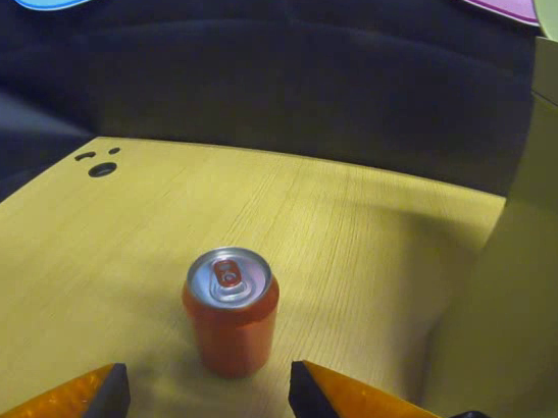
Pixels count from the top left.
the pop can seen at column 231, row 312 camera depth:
0.175m.
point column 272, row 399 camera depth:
0.219m.
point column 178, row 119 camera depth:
0.534m.
